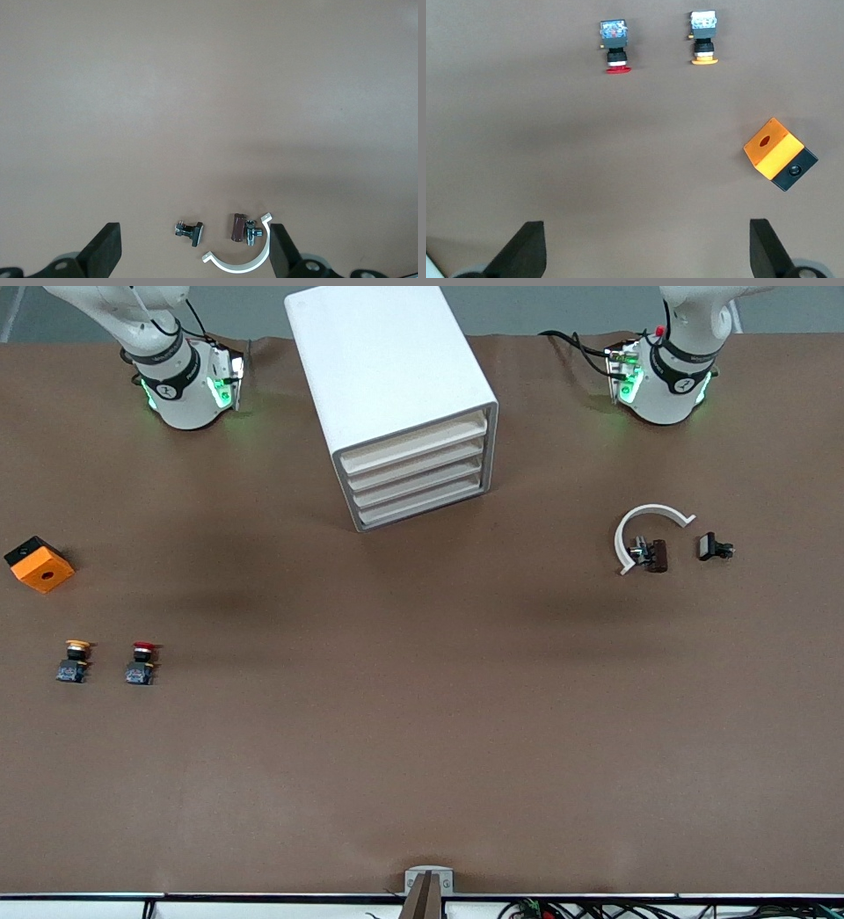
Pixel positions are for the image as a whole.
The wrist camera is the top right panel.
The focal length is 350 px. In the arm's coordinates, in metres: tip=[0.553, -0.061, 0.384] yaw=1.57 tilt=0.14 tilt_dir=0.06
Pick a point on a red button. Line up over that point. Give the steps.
Red button: pixel (616, 46)
Spot straight below the gripper: (658, 75)
Gap right in the picture ≈ -0.059 m
Gap up in the picture ≈ 0.046 m
Picture right, in the arm's axes = (cos(yaw), sin(yaw)) = (cos(1.57), sin(1.57)) = (0.001, 1.000)
Picture up, in the arm's axes = (-sin(yaw), cos(yaw)) = (-1.000, 0.001)
Move = gap right * picture right + gap up * picture up = -0.059 * (0.001, 1.000) + 0.046 * (-1.000, 0.001) = (-0.046, -0.059) m
Target = tip + move = (0.553, -0.061) + (-0.046, -0.059) = (0.507, -0.120) m
Distance to move = sqrt((-0.046)^2 + (-0.059)^2) = 0.075 m
Lined up already (within 0.02 m)? 0.075 >= 0.02, so no
